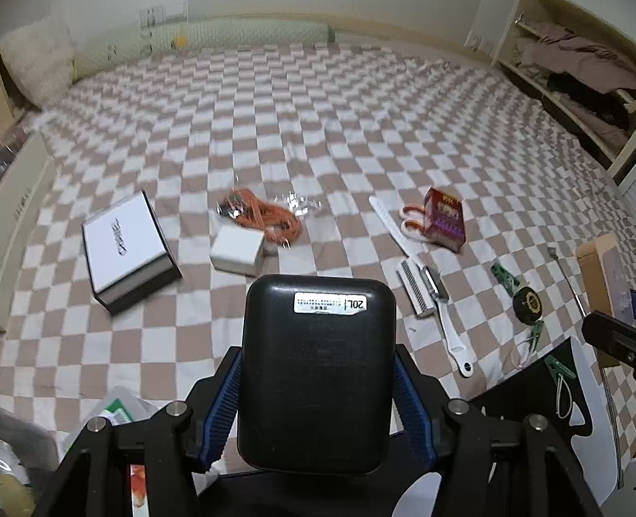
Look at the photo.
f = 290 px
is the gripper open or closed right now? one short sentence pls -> The jaws are partly open, with the black rounded case between them.
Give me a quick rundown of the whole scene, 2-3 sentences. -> A two-jaw gripper is over a bed with a checkered brown and white cover, with a black rounded case between its blue-padded jaws. Spread around on the bed are a white-topped box, an orange cable, a small white block, a dark red box, a white-handled brush or comb and some green clips. There's a shelf with folded fabric at the upper right and a pale pillow at the upper left.
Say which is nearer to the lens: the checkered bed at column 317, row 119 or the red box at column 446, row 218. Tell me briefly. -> The red box, it seems.
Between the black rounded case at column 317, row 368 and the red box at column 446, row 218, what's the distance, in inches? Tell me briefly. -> The distance is about 12.7 inches.
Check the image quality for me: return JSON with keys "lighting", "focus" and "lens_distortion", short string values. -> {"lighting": "soft indoor light, adequate", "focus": "mostly sharp, a bit soft on fine details", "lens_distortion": "noticeable wide-angle curvature"}
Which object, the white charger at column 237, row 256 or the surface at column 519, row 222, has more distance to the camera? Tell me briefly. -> The surface at column 519, row 222 is further.
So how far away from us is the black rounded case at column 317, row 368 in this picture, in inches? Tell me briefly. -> Somewhere near 3.8 inches.
